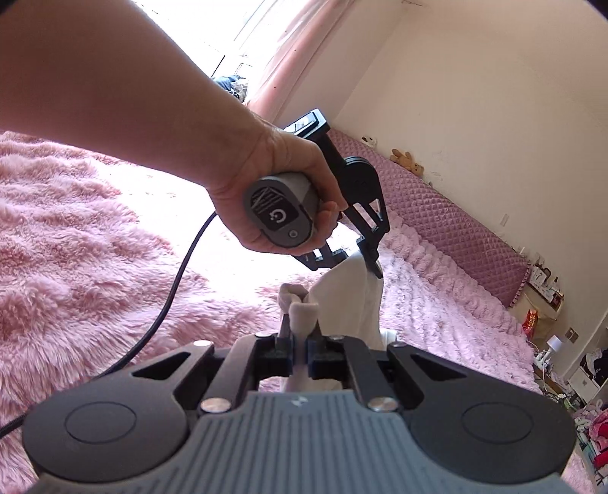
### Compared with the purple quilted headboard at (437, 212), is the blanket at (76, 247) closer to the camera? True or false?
True

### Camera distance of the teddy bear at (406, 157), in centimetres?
Depth: 204 centimetres.

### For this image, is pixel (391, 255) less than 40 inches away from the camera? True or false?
False

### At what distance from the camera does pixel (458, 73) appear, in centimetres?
Somewhere near 180 centimetres.

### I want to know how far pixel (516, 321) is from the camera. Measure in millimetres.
Close to 1305 millimetres.

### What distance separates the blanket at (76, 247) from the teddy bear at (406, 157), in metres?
I'd say 2.24 metres.

